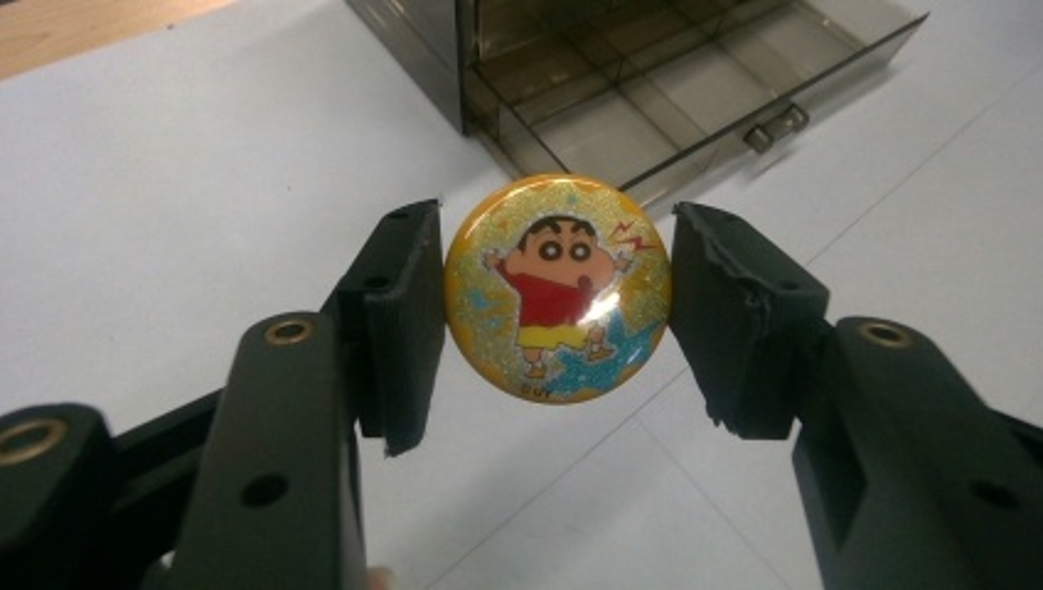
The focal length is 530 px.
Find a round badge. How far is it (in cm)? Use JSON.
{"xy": [554, 261], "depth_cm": 10.4}
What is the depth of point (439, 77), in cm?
23.6
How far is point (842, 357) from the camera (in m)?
0.072
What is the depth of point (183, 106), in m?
0.249
